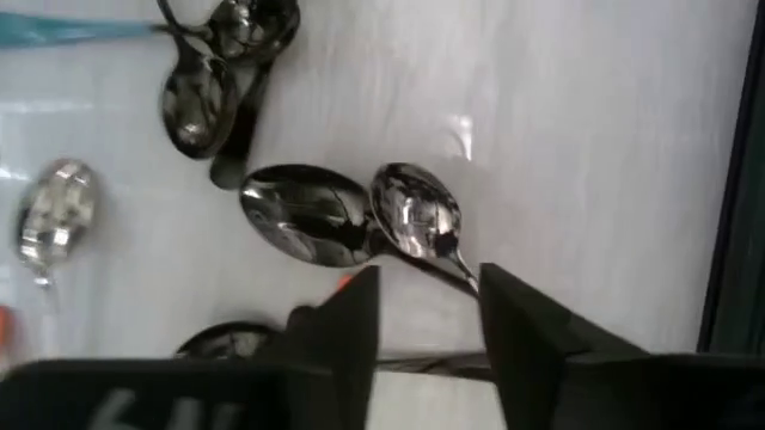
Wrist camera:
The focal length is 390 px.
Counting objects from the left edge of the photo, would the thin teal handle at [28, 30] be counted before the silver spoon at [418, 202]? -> Yes
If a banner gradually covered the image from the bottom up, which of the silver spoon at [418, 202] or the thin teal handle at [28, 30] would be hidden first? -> The silver spoon
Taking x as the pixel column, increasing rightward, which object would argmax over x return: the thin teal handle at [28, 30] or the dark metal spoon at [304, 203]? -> The dark metal spoon
